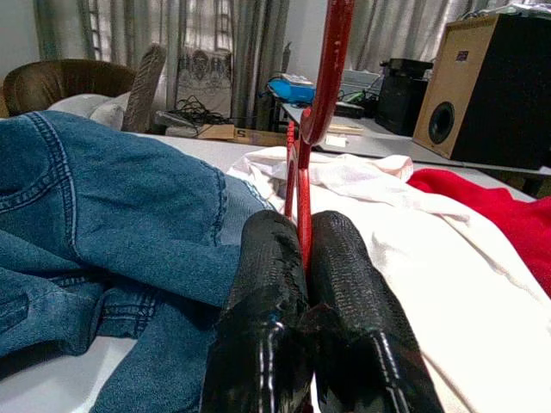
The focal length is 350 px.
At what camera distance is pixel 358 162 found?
15.18 inches

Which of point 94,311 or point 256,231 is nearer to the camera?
point 256,231

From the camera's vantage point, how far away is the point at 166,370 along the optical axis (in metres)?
0.186

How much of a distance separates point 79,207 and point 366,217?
22.4 centimetres

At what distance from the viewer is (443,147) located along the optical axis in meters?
0.902

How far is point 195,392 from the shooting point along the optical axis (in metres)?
0.183

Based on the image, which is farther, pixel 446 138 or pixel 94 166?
pixel 446 138

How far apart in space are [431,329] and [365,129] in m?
1.031

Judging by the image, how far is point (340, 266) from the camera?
6.8cm

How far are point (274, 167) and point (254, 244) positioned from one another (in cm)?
35.4

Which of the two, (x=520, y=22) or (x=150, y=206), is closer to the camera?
(x=150, y=206)

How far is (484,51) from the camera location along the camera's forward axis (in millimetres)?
794

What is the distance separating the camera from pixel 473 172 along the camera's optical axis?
78.2 centimetres

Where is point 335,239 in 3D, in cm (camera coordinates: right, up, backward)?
(1.3, -0.8, -7.6)

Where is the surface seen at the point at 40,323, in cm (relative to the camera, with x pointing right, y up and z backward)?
(-12.8, -6.7, -18.9)

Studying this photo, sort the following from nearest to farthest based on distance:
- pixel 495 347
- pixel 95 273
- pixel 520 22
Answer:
pixel 495 347, pixel 95 273, pixel 520 22

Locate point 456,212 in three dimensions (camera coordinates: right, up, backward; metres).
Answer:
(0.151, -0.009, -0.285)

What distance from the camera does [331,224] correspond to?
3.21 inches

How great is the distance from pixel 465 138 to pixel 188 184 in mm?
811

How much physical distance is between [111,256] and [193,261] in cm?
5.7

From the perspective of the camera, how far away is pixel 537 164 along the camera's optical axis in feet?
2.948

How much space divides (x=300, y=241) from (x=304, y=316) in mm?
23

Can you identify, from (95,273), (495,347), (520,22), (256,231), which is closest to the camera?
(256,231)
